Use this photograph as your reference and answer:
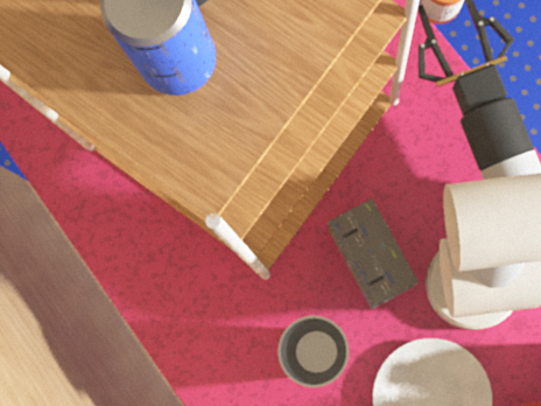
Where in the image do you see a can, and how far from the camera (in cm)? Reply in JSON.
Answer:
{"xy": [159, 26], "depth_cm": 59.8}

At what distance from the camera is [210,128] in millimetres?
709

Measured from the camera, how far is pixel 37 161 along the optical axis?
47.16 inches

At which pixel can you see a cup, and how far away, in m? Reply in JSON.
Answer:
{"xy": [313, 351], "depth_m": 1.111}

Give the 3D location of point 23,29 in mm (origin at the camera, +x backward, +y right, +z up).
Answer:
(-740, -214, 150)

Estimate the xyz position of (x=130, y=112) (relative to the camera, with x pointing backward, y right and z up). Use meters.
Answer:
(-0.717, -0.119, 0.077)

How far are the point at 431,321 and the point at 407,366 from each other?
0.228 feet

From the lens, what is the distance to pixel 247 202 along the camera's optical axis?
0.847m

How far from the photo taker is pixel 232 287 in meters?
1.140

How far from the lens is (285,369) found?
1.006 meters

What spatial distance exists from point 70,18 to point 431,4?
47.6 centimetres

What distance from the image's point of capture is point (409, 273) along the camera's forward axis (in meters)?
1.044

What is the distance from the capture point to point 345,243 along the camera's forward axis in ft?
3.472

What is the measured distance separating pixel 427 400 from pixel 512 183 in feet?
1.208

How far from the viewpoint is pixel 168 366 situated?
1.128 metres
